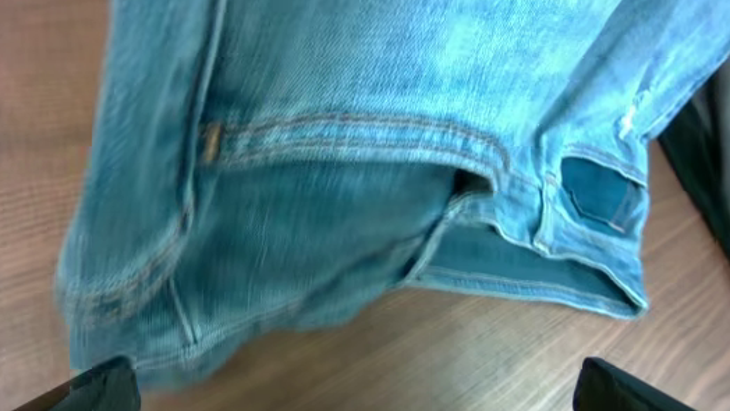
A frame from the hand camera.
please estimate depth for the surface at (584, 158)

30.9 centimetres

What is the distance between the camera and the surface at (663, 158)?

40.8 centimetres

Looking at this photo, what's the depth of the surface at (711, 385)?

34.1 centimetres

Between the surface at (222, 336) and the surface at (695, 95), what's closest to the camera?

the surface at (222, 336)

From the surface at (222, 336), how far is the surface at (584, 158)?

26.0 centimetres

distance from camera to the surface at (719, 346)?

36.3 centimetres

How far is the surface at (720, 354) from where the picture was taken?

36.0 centimetres

